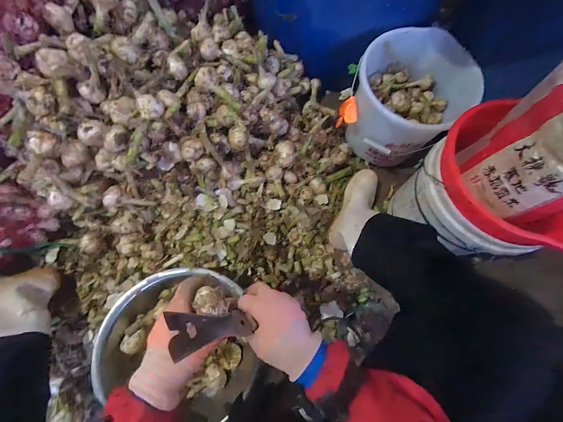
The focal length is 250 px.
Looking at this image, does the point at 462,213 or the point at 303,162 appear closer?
the point at 462,213

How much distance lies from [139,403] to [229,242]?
1.198ft

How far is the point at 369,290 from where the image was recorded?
0.67 m

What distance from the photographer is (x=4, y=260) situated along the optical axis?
1.978 feet

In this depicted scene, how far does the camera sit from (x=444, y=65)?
0.62m

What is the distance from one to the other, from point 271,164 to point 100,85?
41.8cm

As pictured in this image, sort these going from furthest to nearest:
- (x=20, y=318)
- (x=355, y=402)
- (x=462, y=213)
1. (x=20, y=318)
2. (x=462, y=213)
3. (x=355, y=402)

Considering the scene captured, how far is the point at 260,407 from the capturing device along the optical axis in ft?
1.57

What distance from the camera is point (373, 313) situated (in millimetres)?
650

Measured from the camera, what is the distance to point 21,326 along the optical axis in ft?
1.65

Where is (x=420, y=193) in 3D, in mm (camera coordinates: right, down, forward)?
(302, -39, 553)

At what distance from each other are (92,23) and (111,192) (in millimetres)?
394

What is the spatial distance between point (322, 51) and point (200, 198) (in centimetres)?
58.3

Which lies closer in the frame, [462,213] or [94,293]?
[462,213]

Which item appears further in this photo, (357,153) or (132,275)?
(357,153)

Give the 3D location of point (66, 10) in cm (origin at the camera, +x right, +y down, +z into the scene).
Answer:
(-44.4, -41.4, 52.6)

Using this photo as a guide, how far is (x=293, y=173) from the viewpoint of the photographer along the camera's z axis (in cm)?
67.3

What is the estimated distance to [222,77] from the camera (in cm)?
60.0

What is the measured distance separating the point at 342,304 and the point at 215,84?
0.61 metres

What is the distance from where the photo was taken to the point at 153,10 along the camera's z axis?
22.60 inches

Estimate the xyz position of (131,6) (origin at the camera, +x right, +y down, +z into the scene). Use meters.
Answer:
(-0.339, -0.461, 0.575)

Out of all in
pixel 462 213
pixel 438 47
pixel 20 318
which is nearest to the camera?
pixel 462 213

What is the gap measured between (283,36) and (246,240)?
0.63 metres
